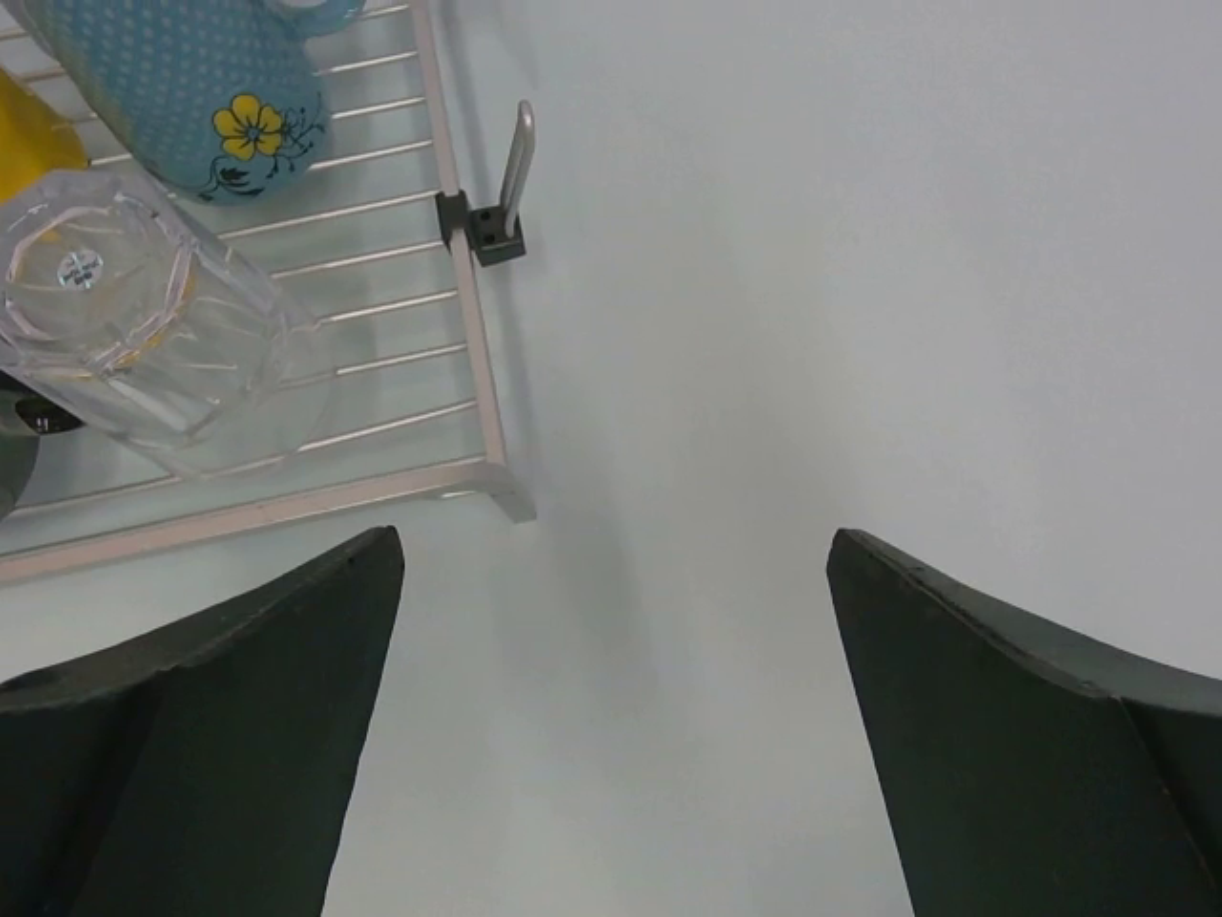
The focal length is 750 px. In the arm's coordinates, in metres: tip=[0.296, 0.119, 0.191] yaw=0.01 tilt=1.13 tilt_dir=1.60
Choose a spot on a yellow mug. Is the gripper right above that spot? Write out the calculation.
Yellow mug: pixel (41, 142)
Going straight down, the gripper lands at: (638, 601)
Error right in the image ≈ -0.228 m
Error up in the image ≈ 0.172 m
Image right, in the arm's axes = (cos(yaw), sin(yaw)) = (cos(0.01), sin(0.01)) = (1.000, 0.010)
Image up, in the arm's axes = (-sin(yaw), cos(yaw)) = (-0.010, 1.000)
Move = error right × image right + error up × image up = -0.228 × (1.000, 0.010) + 0.172 × (-0.010, 1.000) = (-0.230, 0.170) m
Goal = tip + move = (0.296, 0.119) + (-0.230, 0.170) = (0.066, 0.289) m
Length of the move = √((-0.230)² + 0.170²) = 0.286 m
Lined up (within 0.02 m)? 0.286 ≥ 0.02, so no
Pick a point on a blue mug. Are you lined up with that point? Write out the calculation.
Blue mug: pixel (205, 86)
Going straight down, the gripper lands at: (638, 601)
Error right in the image ≈ -0.146 m
Error up in the image ≈ 0.170 m
Image right, in the arm's axes = (cos(yaw), sin(yaw)) = (cos(0.01), sin(0.01)) = (1.000, 0.010)
Image up, in the arm's axes = (-sin(yaw), cos(yaw)) = (-0.010, 1.000)
Move = error right × image right + error up × image up = -0.146 × (1.000, 0.010) + 0.170 × (-0.010, 1.000) = (-0.148, 0.169) m
Goal = tip + move = (0.296, 0.119) + (-0.148, 0.169) = (0.148, 0.288) m
Length of the move = √((-0.148)² + 0.169²) = 0.225 m
Lined up (within 0.02 m)? 0.225 ≥ 0.02, so no
